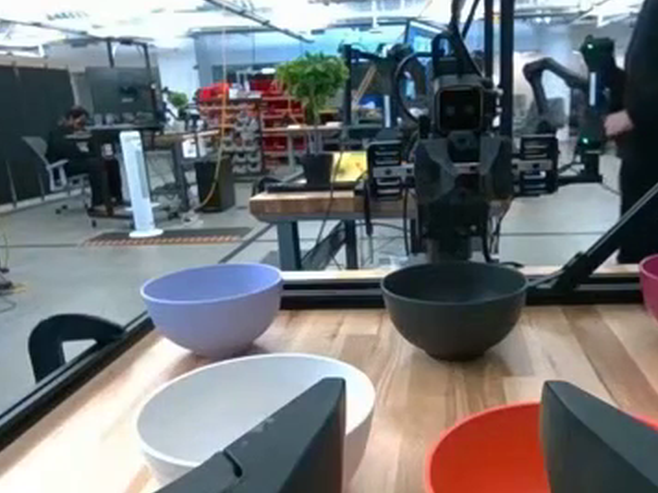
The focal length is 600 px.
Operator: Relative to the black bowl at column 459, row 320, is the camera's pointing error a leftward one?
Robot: Yes.
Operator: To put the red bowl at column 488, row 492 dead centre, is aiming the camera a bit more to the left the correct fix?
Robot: No.
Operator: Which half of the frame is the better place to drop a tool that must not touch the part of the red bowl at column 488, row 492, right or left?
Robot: Left.
